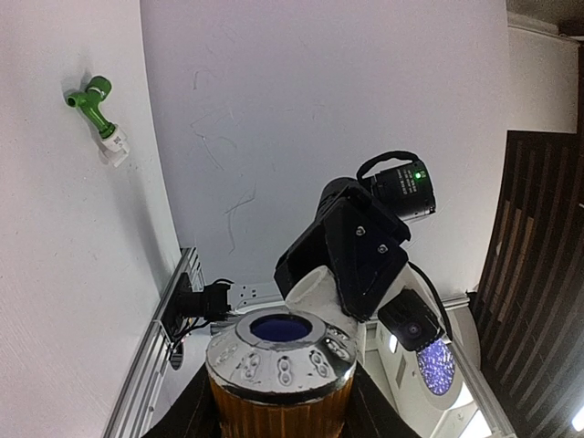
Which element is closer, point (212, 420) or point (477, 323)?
point (212, 420)

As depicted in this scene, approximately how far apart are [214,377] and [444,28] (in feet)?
2.845

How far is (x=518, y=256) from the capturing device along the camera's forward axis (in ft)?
6.409

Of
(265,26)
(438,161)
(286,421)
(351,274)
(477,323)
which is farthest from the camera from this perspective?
(477,323)

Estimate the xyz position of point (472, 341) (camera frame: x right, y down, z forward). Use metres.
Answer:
(1.783, 1.213, 2.406)

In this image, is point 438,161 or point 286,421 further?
point 438,161

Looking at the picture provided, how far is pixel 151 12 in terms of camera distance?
59.2cm

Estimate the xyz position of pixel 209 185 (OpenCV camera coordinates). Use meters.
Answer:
(-0.192, -0.072, 0.780)

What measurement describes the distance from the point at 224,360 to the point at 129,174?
57.2cm

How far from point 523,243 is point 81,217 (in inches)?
103.88

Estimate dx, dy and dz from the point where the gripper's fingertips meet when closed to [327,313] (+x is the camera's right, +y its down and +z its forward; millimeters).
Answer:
(22, 1, 64)

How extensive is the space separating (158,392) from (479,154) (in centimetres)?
99.1

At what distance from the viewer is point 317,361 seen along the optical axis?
2.57 inches

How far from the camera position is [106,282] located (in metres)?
0.434

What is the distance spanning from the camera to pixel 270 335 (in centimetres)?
7.5

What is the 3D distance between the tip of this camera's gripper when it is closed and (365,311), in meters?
0.079

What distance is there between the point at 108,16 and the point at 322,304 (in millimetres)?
606

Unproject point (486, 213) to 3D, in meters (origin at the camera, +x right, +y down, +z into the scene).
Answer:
(0.636, -0.002, 0.834)

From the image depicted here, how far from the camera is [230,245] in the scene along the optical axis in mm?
850

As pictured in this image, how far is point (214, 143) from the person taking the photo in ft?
2.421

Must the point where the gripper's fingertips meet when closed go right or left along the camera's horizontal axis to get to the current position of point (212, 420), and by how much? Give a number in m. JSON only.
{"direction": "left", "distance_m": 0.022}

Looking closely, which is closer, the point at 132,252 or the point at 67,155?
the point at 67,155

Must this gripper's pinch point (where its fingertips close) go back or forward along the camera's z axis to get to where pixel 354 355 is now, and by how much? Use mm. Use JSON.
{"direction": "back", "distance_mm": 20}

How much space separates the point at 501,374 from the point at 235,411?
2991 mm

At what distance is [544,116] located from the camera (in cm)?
115.9

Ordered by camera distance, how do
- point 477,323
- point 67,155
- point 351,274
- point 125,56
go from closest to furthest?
point 351,274, point 67,155, point 125,56, point 477,323

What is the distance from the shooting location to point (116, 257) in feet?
1.569
